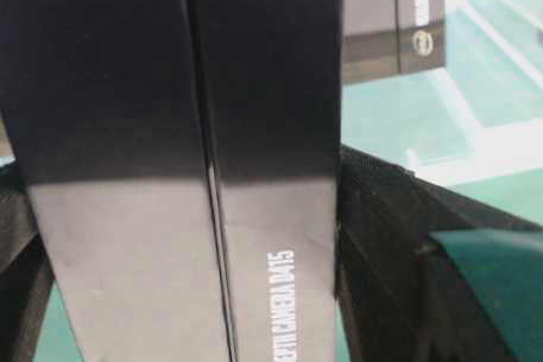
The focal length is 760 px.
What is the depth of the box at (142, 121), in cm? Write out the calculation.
Real size ≈ 5.2 cm
Edge pixels: (4, 121), (340, 121)
Size in pixels = 340 - 4 = 336 px
Distance from the camera = focal length * real size / size in pixels = 760 * 5.2 / 336 = 11.8 cm
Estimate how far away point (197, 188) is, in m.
0.12
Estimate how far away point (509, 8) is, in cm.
35.3
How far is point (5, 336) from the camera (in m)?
0.13
